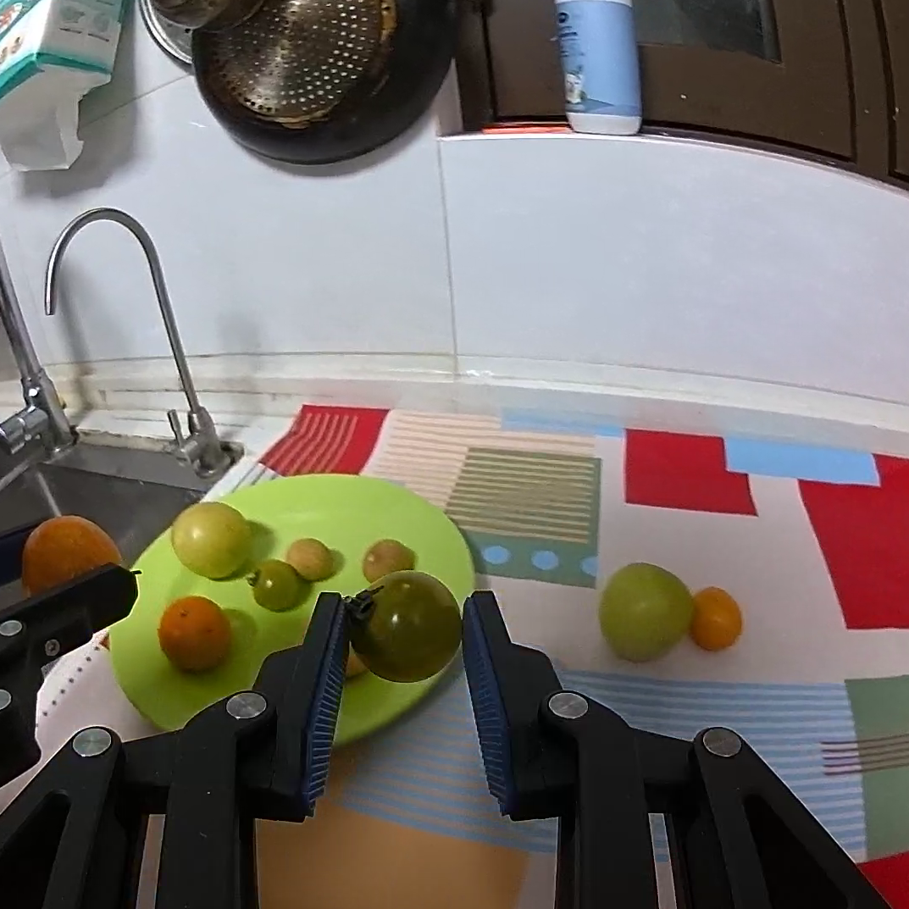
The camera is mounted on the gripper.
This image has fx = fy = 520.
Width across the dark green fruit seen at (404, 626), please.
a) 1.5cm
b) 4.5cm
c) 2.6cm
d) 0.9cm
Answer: c)
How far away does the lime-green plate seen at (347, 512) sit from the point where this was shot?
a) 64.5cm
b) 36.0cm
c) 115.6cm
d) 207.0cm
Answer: b)
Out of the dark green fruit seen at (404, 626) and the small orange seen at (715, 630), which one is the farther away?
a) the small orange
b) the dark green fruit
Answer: a)
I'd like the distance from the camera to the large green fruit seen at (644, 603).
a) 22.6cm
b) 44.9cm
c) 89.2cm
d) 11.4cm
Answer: a)
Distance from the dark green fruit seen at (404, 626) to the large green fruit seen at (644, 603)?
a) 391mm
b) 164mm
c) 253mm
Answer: b)
